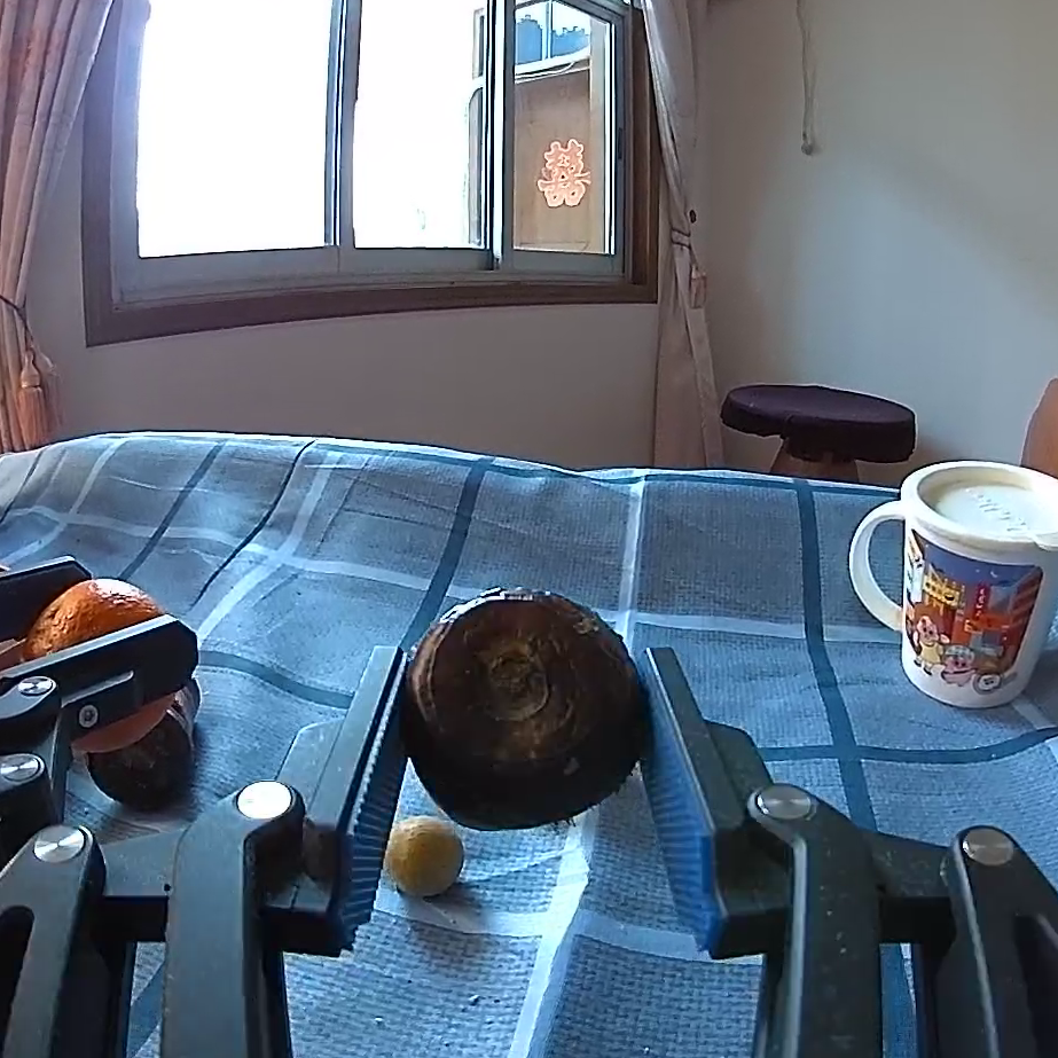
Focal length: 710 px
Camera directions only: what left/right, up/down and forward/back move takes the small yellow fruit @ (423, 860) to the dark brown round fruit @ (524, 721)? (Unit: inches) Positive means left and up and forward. [-1.2, 3.1, -3.5]
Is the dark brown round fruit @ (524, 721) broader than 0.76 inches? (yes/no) Yes.
